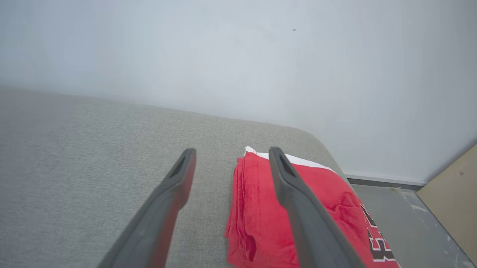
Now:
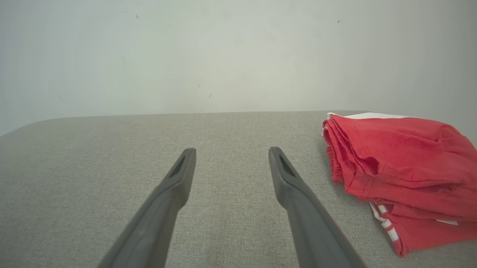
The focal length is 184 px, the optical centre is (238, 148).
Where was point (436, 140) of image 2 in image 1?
[333, 208]
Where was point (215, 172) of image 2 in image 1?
[88, 208]
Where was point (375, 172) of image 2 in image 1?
[251, 258]
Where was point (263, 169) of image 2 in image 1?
hidden
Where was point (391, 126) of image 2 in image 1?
hidden
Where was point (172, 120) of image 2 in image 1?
[69, 105]
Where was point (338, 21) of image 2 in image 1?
[295, 28]
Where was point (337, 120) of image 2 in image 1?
[246, 164]
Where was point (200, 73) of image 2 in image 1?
[128, 43]
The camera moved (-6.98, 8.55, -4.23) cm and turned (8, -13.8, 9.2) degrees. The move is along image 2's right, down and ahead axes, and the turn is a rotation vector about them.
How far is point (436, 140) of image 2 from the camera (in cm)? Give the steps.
In image 1: (333, 208)
Lens distortion: too large to triangulate
Estimated depth ~ 21.3 cm
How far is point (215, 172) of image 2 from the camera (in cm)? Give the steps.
In image 1: (88, 208)
Lens distortion: small
Corrected for the turn = (88, 208) rotated by (-8, 13.8, -9.2) degrees = (156, 245)
Disparity in y = 245 - 172 = 73 px
Pixels from centre = 245 - 148 = 97 px
Depth = (focal length * move down - pixels from centre * move ahead) / disparity = (184 * 8.55 - 97 * (-4.23)) / 73 = (1573.2 - (-410.31)) / 73 = 1983.51 / 73 = 27.2 cm
